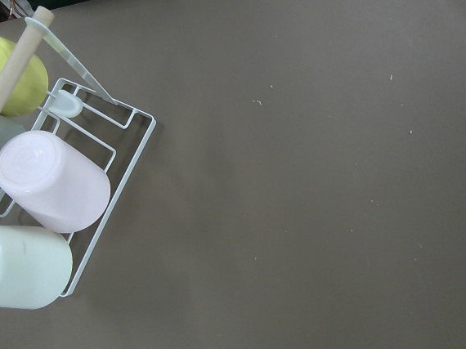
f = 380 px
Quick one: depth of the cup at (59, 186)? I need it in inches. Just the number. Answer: 11.7
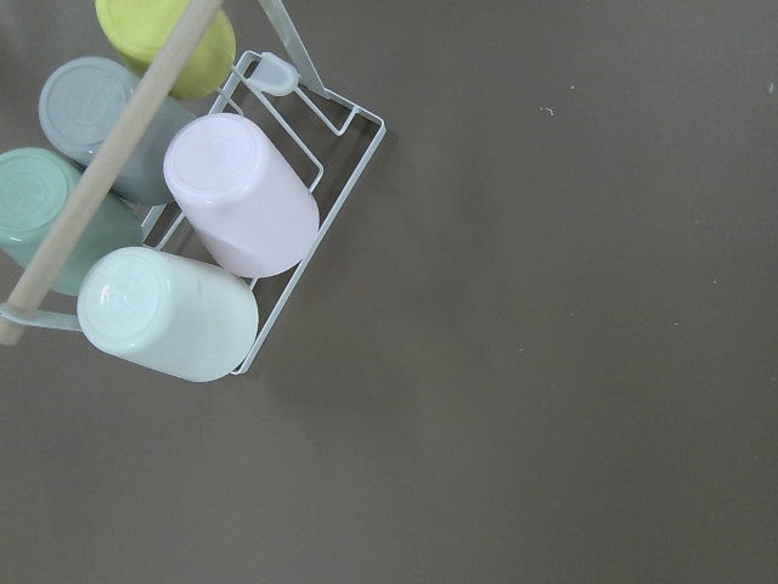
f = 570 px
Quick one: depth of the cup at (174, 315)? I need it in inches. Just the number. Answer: 11.2
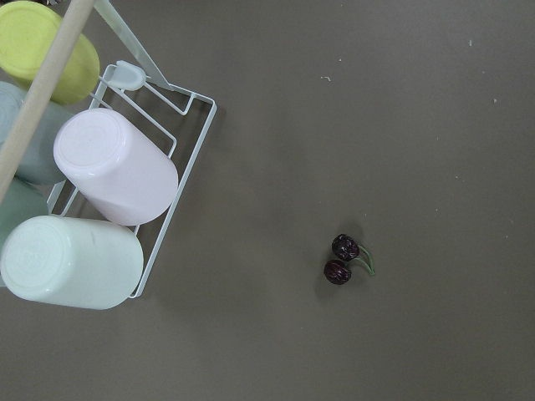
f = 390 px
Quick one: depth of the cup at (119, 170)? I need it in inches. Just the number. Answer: 10.6
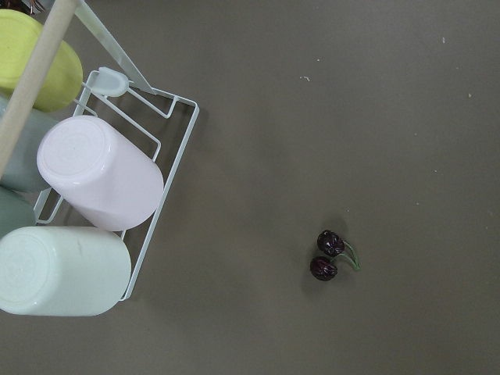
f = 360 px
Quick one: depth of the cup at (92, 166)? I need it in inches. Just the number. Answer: 9.6
